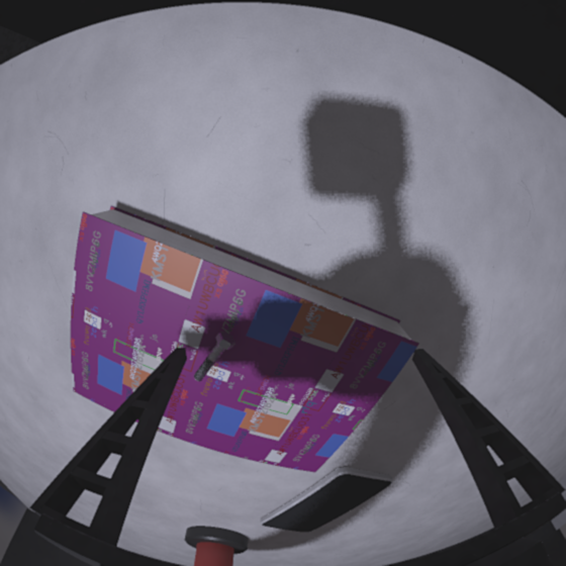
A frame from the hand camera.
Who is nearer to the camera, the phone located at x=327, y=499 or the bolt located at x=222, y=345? bolt
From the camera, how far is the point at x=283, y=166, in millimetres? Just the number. 127
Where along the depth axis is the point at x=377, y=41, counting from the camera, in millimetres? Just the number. 102
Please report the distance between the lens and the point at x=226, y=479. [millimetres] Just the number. 213
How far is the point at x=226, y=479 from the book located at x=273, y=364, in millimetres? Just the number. 171
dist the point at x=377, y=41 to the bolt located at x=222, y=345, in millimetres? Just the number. 173
